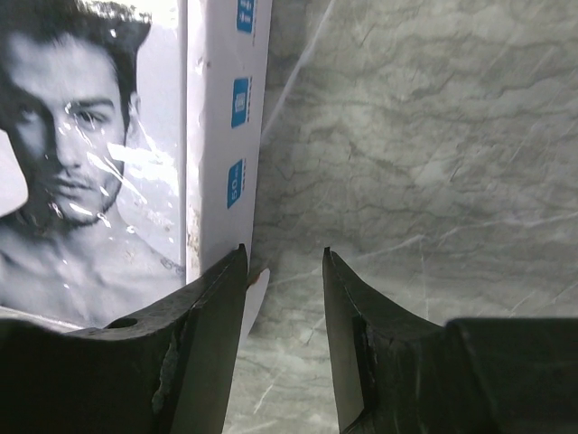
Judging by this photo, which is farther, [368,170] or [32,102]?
[368,170]

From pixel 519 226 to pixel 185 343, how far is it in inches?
5.54

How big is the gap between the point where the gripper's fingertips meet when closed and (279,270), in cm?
3.4

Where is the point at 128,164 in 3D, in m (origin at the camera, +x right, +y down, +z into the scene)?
(-0.049, -0.015, 0.104)

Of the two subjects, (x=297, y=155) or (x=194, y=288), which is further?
(x=297, y=155)

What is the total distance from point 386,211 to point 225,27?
0.323ft

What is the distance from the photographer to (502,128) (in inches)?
5.34

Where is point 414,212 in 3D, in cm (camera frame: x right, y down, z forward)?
(5.2, -0.1, 15.5)

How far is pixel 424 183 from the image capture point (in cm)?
15.0

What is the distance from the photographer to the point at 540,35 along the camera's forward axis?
0.401 feet

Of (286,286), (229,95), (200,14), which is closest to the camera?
(200,14)

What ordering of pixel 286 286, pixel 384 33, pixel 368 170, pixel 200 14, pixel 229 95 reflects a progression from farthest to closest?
1. pixel 286 286
2. pixel 368 170
3. pixel 384 33
4. pixel 229 95
5. pixel 200 14

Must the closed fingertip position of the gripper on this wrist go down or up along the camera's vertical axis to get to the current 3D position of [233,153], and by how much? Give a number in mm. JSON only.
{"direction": "up", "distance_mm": 40}

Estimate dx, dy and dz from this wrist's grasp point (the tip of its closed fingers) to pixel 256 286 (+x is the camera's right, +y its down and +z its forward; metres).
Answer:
(-0.015, 0.017, 0.028)

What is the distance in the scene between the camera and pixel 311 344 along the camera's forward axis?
7.70 inches

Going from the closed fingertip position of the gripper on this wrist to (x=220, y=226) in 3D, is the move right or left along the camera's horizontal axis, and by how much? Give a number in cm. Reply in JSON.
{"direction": "left", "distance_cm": 2.1}

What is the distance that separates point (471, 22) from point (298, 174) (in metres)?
0.087

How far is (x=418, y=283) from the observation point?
168mm

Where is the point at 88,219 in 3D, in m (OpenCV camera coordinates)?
(-0.068, 0.001, 0.115)

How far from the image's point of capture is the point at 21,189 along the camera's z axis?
11.6 centimetres

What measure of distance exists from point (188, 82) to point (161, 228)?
1.76 inches

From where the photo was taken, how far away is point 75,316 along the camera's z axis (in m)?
0.135

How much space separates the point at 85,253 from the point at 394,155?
12.3 cm

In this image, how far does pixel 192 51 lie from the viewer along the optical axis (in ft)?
0.294

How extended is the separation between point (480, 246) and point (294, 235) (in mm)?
83

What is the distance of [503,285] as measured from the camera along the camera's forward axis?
0.523 ft

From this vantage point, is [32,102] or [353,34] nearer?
[32,102]
